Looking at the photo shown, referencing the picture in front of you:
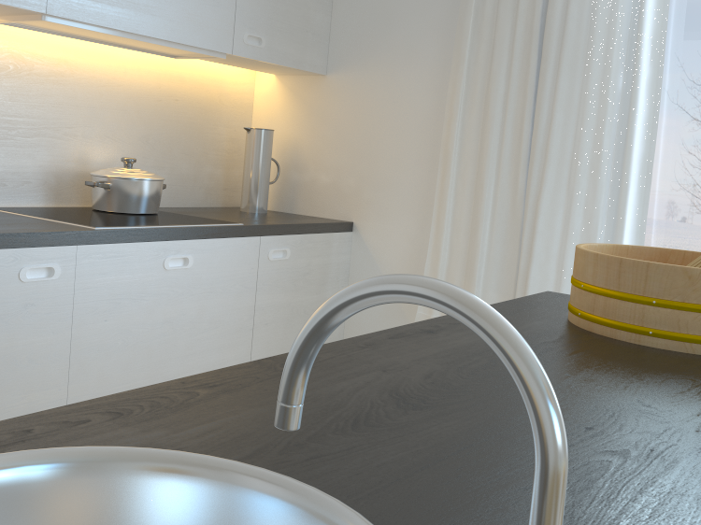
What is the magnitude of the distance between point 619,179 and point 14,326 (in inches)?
76.0

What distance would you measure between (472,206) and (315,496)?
8.13 ft

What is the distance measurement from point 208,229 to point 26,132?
2.34 feet

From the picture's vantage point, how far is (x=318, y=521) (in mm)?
641

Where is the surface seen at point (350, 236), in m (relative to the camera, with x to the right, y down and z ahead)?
(0.00, -0.11, 3.42)

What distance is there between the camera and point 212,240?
2719mm

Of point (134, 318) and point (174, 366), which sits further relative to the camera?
point (174, 366)

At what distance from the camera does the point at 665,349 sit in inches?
54.0

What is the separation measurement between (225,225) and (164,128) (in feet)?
2.31

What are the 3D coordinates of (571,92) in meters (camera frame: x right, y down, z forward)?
(0.74, -0.57, 2.81)

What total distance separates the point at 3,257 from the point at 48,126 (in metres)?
0.87

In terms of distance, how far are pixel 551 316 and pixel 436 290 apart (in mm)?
1267

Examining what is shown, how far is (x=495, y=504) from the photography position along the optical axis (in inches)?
26.7

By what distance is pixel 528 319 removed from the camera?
1.53 m

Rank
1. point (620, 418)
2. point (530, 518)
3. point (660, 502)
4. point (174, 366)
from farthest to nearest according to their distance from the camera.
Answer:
point (174, 366), point (620, 418), point (660, 502), point (530, 518)

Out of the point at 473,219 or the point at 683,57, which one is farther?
the point at 473,219

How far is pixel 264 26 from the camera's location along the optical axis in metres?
3.08

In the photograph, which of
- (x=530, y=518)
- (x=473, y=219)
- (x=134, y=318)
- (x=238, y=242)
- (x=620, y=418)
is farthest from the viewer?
(x=473, y=219)

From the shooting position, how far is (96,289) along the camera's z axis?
2340 millimetres

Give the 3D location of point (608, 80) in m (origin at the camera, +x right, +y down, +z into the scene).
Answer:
(0.84, -0.60, 2.73)

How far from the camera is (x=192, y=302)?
8.79 ft

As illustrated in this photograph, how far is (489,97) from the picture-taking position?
9.75 ft

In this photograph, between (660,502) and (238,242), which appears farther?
(238,242)
